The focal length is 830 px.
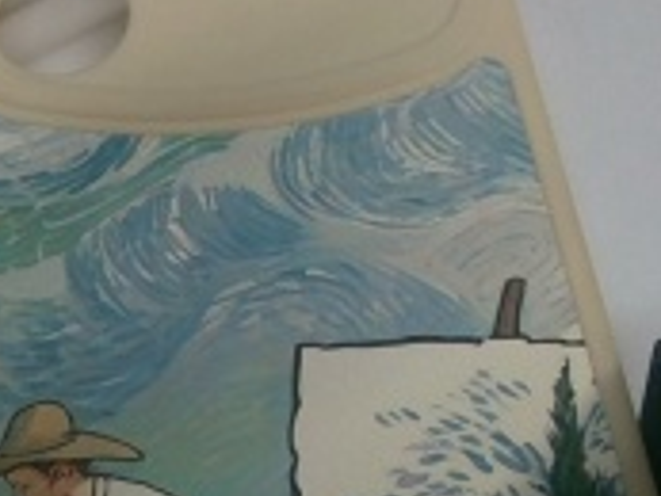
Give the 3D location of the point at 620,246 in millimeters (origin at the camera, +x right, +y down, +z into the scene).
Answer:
(39, 0, 121)

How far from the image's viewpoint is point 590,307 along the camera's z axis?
4.04 inches

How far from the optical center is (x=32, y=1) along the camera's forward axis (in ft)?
0.409

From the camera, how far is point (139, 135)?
10.5 centimetres

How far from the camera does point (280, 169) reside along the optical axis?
105mm

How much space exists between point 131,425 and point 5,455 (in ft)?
0.047

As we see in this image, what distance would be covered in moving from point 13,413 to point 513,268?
0.200 ft

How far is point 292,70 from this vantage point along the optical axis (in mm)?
113

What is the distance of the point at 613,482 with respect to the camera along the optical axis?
84 mm

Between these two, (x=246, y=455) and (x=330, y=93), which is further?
(x=330, y=93)

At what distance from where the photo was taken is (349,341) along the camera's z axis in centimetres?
9.6

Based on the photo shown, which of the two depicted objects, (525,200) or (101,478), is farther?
(525,200)

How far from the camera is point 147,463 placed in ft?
0.285

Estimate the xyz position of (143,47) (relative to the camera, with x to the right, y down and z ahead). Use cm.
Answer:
(-2.6, -2.7, 11.3)

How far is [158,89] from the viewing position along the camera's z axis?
10.9cm

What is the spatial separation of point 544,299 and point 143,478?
5.1cm

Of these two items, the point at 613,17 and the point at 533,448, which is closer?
the point at 533,448

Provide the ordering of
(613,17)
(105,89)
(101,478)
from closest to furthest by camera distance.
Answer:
(101,478)
(105,89)
(613,17)

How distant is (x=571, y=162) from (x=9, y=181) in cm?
7.8

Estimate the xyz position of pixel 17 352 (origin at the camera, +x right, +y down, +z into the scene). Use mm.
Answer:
(-36, 12, 91)

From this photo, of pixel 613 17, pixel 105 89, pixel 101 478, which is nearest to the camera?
pixel 101 478

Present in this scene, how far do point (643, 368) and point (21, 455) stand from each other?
7.9 centimetres
